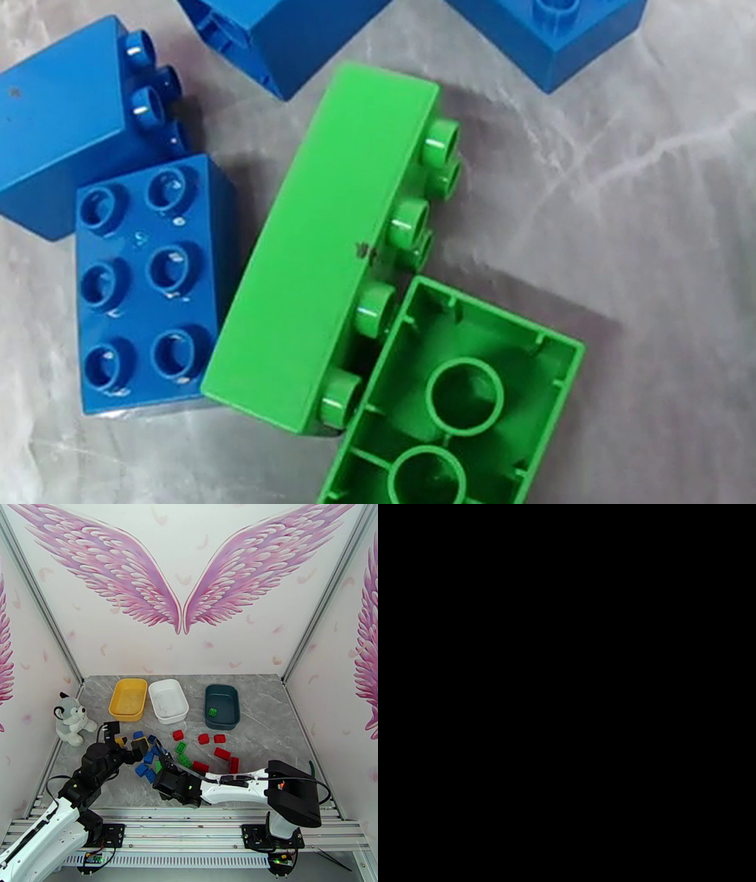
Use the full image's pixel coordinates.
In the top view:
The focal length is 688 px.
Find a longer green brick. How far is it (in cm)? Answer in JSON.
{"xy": [322, 258], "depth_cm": 10.9}
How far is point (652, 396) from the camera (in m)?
0.133
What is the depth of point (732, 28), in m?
0.144
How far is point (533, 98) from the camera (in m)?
0.144
